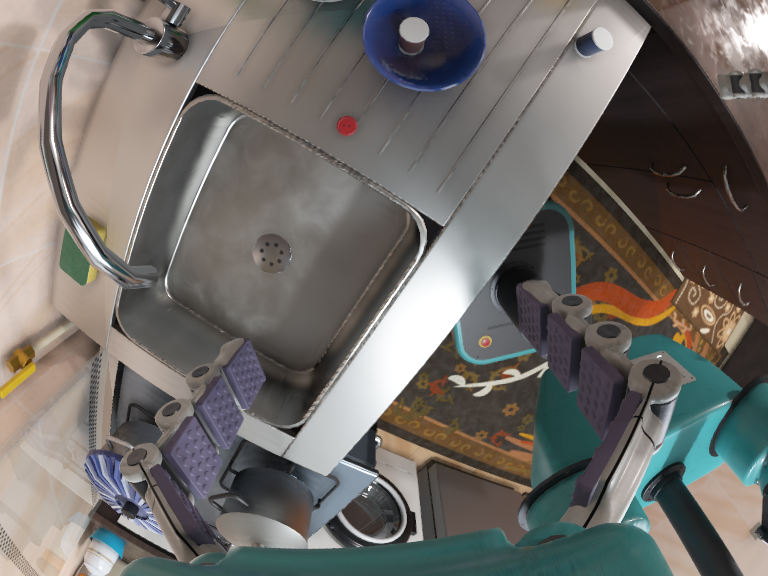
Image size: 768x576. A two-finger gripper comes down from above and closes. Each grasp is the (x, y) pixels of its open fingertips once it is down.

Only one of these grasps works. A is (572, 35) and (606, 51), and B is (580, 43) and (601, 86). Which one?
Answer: A

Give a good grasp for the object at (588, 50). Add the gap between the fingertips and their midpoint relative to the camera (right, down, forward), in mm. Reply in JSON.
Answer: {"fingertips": [[579, 26], [600, 62]], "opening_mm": 51, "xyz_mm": [248, -294, 307]}

